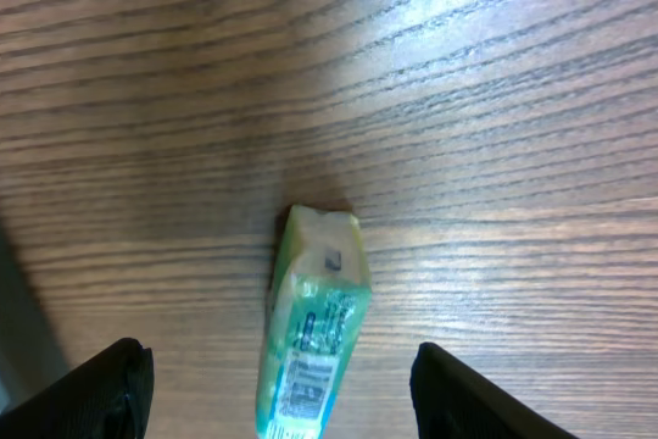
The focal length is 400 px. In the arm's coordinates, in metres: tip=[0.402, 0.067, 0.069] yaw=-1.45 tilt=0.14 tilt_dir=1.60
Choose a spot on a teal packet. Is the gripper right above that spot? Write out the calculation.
Teal packet: at (321, 284)
Going straight down, the gripper lands at: (283, 301)
Error right in the image ≈ 0.011 m
Error up in the image ≈ 0.007 m
Image right, in the arm's axes = (cos(yaw), sin(yaw)) = (cos(-1.45), sin(-1.45)) = (0.121, -0.993)
Image up, in the arm's axes = (-sin(yaw), cos(yaw)) = (0.993, 0.121)
Move = error right × image right + error up × image up = 0.011 × (0.121, -0.993) + 0.007 × (0.993, 0.121) = (0.008, -0.010) m
Target = tip + move = (0.402, 0.067) + (0.008, -0.010) = (0.410, 0.057) m
Length of the move = √(0.008² + (-0.010)²) = 0.013 m
Lined up (within 0.02 m)? 0.013 < 0.02, so yes
